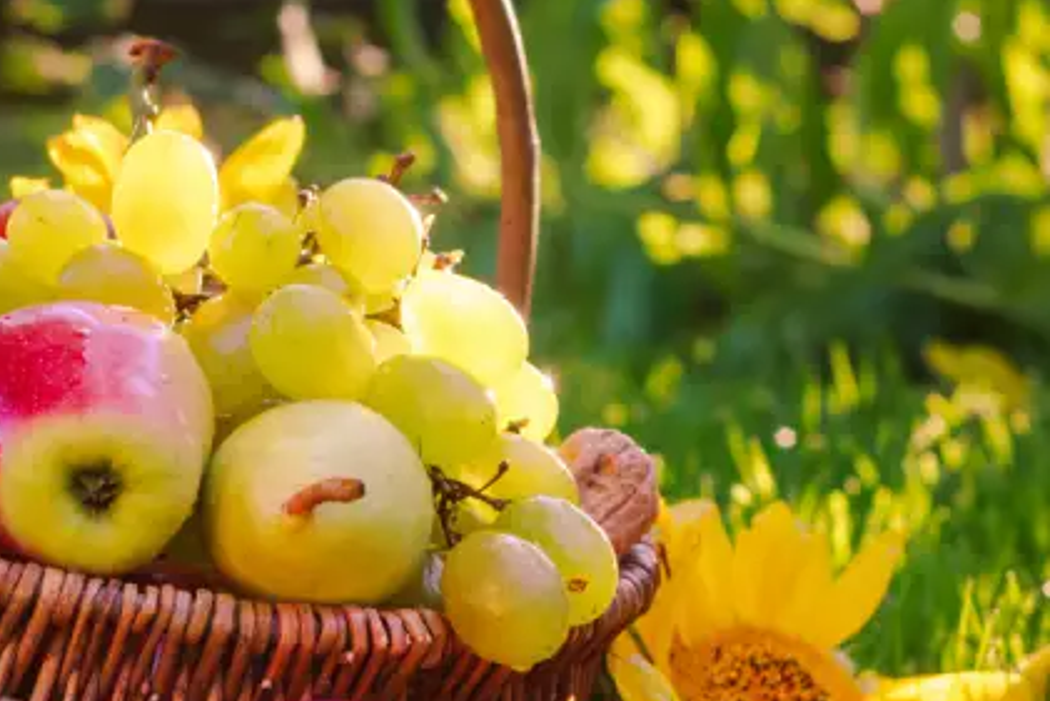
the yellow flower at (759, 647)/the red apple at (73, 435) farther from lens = The yellow flower.
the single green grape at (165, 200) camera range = 77.0 cm.
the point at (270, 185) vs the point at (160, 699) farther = The point at (270, 185).
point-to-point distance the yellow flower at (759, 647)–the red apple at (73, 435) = 21.8 cm.
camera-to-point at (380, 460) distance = 73.1 cm.
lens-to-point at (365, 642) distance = 71.3 cm.
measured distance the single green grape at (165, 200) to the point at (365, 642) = 12.7 cm.
